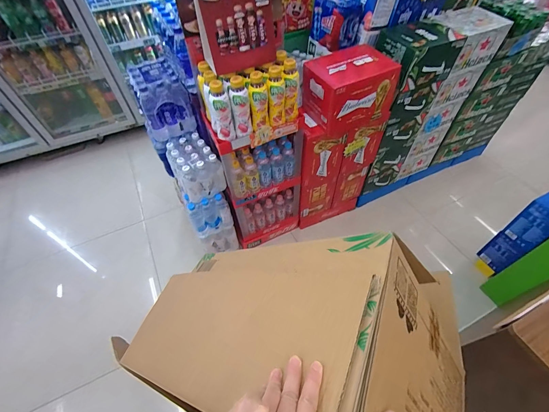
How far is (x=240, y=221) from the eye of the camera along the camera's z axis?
4.387 ft

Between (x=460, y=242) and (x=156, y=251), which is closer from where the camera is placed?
(x=156, y=251)

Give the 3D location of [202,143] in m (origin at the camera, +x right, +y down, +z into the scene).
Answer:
(-0.302, -0.261, 1.136)

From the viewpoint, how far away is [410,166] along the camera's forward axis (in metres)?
1.653

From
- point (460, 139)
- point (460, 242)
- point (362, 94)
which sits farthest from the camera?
point (460, 242)

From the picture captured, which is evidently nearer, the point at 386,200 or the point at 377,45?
the point at 377,45

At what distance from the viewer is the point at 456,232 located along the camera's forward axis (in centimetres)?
243.4

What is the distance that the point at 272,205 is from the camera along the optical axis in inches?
55.43

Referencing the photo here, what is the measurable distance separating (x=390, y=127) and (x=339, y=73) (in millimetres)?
414

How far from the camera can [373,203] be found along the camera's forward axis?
172.1 cm

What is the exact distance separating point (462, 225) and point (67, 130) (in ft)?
10.523

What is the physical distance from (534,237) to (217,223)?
1.356 m

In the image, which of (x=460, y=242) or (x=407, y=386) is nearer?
(x=407, y=386)

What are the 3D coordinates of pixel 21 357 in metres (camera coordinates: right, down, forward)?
(-1.418, 0.849, 1.519)

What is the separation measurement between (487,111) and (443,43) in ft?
2.589

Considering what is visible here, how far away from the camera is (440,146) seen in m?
1.654

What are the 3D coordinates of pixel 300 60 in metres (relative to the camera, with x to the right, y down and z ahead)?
(0.118, -0.655, 1.216)

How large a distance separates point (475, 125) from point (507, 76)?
0.931 ft

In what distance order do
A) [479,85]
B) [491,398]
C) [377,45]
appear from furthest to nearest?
[479,85], [377,45], [491,398]

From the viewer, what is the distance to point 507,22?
1106 millimetres

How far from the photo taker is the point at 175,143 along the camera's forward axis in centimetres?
116.9

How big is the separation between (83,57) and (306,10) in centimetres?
157.7

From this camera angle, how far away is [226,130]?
939 millimetres
